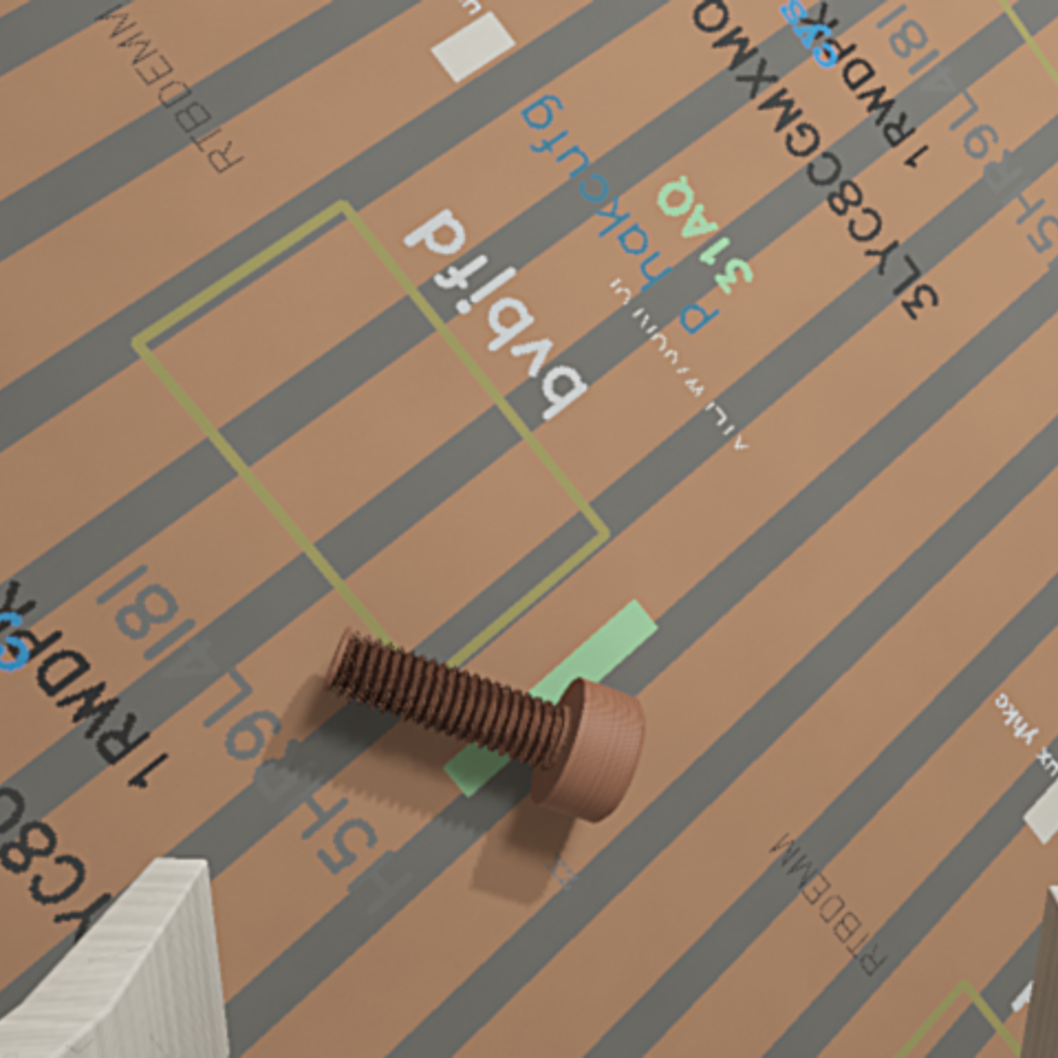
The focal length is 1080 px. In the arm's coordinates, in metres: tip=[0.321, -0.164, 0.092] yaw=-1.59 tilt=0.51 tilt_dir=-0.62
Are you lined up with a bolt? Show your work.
Bolt: at (558, 737)
Going straight down, the gripper lands at: (418, 758)
Offset right in the picture ~ 0.029 m
Offset up in the picture ~ 0.007 m
Picture right, in the arm's axes = (cos(yaw), sin(yaw)) = (cos(-1.59), sin(-1.59)) = (-0.019, -1.000)
Picture up, in the arm's axes = (-sin(yaw), cos(yaw)) = (1.000, -0.019)
Move = offset right * picture right + offset up * picture up = 0.029 * (-0.019, -1.000) + 0.007 * (1.000, -0.019) = (0.006, -0.029) m
Goal = tip + move = (0.321, -0.164) + (0.006, -0.029) = (0.327, -0.193) m
Distance to move = sqrt(0.006**2 + (-0.029)**2) = 0.030 m
Lined up (within 0.02 m)? 0.030 >= 0.02, so no
